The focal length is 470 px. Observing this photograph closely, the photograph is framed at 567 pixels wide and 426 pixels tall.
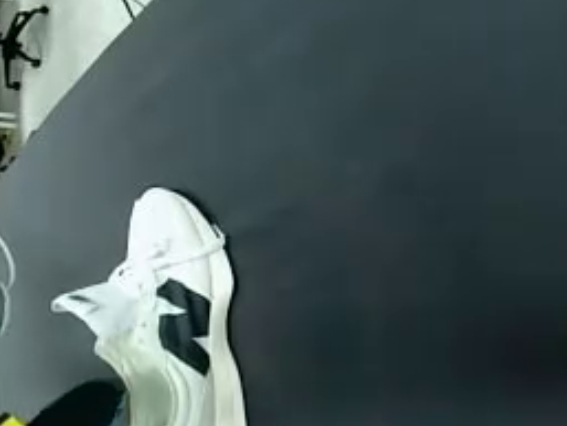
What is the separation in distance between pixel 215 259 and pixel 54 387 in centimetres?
49.0

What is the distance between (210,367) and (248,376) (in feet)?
0.134

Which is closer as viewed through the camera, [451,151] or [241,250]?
[451,151]

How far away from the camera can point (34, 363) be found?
0.779m

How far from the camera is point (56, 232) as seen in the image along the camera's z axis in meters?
0.747

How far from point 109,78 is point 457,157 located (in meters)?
0.535

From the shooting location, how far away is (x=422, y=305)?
0.353 meters

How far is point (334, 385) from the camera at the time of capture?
389mm

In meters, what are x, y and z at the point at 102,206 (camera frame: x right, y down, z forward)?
(-0.263, -0.014, 0.650)

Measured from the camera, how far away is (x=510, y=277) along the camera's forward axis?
1.025 ft

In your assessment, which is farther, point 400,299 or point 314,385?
point 314,385

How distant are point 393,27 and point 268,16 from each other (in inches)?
5.92

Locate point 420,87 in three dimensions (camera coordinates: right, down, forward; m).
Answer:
(0.119, -0.106, 0.371)

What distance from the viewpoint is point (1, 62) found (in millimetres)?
3268

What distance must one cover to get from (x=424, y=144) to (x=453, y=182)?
0.038m

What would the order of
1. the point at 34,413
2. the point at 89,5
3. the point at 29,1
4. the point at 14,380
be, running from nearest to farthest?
the point at 34,413 < the point at 14,380 < the point at 89,5 < the point at 29,1

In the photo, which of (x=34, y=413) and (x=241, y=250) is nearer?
(x=241, y=250)

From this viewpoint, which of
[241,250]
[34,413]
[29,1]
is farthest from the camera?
[29,1]

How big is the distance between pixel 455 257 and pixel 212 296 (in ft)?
0.801

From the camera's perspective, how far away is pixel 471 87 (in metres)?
0.344

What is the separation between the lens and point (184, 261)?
18.04 inches

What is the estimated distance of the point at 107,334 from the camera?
0.384 m

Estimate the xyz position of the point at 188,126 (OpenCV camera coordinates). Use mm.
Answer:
(-108, -104, 544)
